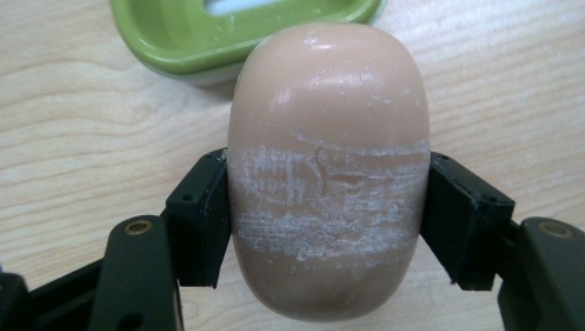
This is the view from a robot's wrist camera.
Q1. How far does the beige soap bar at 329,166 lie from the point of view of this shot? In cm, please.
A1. 6.9 centimeters

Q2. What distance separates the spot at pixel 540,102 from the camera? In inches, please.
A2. 5.0 inches

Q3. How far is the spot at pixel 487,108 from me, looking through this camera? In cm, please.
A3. 12.9 centimeters

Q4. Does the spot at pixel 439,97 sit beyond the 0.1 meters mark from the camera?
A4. Yes

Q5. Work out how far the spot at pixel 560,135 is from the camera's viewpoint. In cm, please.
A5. 12.9 centimeters

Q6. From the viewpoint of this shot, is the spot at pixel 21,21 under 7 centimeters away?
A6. No

